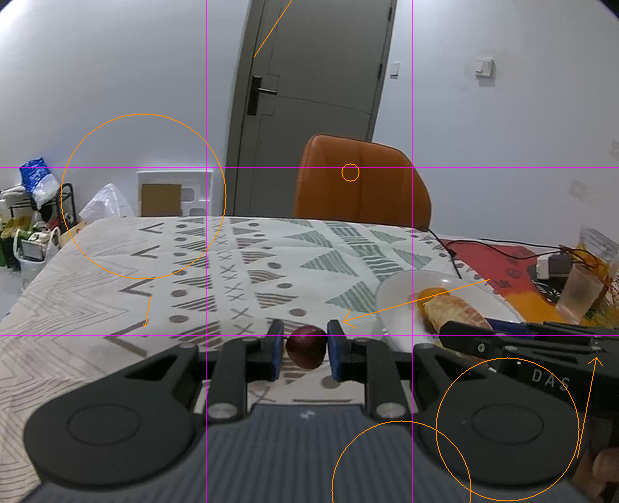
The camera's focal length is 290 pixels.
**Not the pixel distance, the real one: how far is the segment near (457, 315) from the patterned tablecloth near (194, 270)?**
11.7 inches.

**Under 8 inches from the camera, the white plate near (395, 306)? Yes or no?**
No.

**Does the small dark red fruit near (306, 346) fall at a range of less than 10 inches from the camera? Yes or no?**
Yes.

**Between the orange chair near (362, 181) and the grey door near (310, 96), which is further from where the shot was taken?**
The grey door.

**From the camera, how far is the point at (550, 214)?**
26.5 inches.

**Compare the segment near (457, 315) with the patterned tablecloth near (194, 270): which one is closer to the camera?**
The segment.

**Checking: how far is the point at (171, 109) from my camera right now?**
51.7 inches.

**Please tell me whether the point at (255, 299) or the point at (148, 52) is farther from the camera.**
The point at (148, 52).

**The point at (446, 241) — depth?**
24.4 inches.

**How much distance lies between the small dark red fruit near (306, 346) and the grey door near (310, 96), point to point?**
66.5 inches.

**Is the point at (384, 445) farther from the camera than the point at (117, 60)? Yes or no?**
No.

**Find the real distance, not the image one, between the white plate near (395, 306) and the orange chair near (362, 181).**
24.2 inches.

